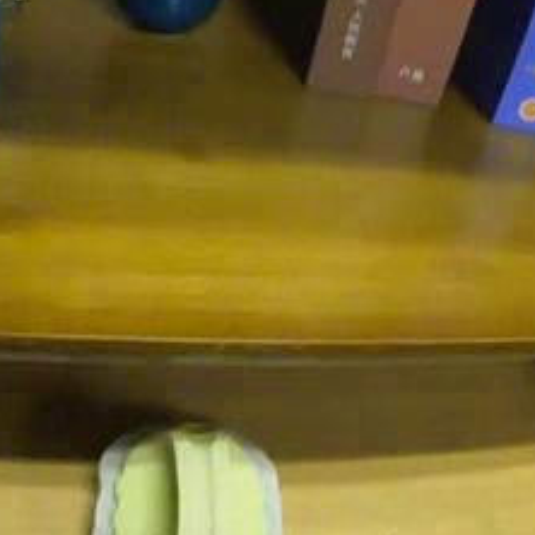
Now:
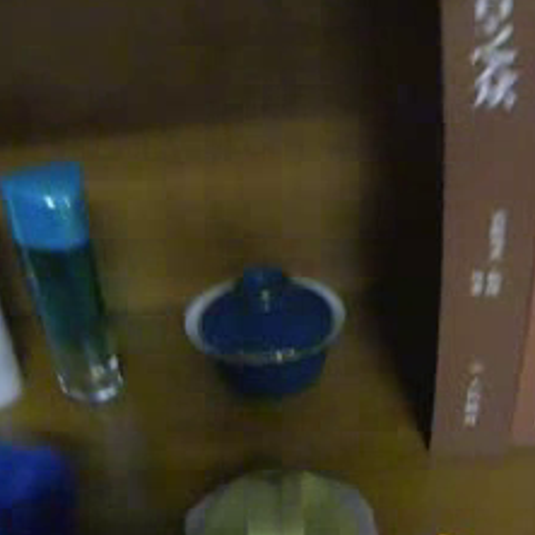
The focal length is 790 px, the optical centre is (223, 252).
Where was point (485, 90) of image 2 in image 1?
out of view
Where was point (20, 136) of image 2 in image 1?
out of view
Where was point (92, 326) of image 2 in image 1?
out of view
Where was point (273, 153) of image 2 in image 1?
out of view
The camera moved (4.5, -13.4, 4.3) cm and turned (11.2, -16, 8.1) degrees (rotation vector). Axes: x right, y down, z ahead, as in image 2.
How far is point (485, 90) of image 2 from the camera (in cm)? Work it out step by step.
In image 1: out of view, so can't triangulate
Estimated depth ≈ 25.2 cm
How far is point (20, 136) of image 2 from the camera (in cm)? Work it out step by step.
In image 1: out of view, so can't triangulate
Estimated depth ≈ 43.1 cm
